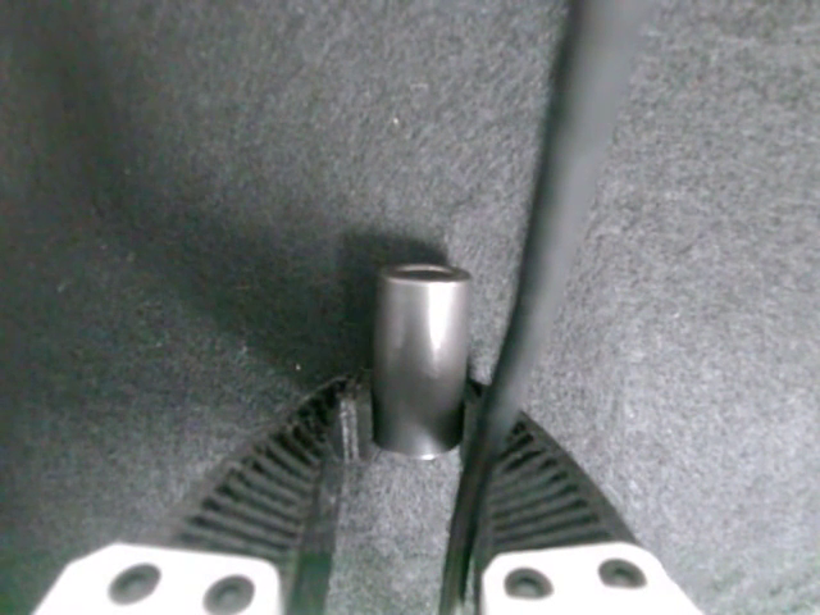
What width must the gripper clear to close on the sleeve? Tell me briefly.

2.1 cm wide.

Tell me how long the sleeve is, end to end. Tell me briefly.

Estimated 4.4 cm.

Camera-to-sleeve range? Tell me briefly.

I'd estimate 12.5 cm.

